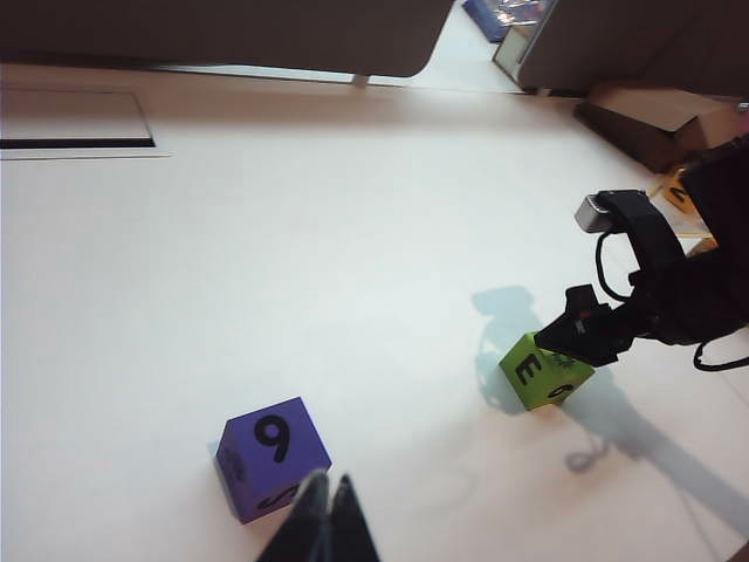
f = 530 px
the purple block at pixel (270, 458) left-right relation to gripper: Left.
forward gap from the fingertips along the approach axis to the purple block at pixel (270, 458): 16.5 centimeters.
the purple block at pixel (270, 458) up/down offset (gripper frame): Down 17.0 centimeters.
